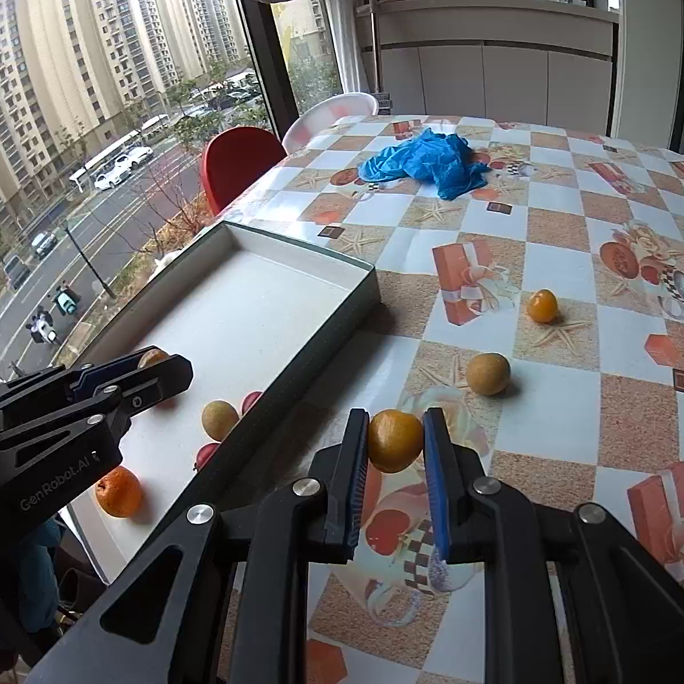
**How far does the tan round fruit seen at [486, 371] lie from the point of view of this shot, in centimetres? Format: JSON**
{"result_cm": 19.7}

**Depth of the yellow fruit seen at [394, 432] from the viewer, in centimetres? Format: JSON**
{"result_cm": 10.9}

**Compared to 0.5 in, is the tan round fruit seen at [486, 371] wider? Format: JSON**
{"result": true}

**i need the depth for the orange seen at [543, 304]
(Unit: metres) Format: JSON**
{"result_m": 0.228}

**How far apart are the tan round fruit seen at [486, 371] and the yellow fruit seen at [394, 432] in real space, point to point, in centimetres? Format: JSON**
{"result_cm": 10.4}

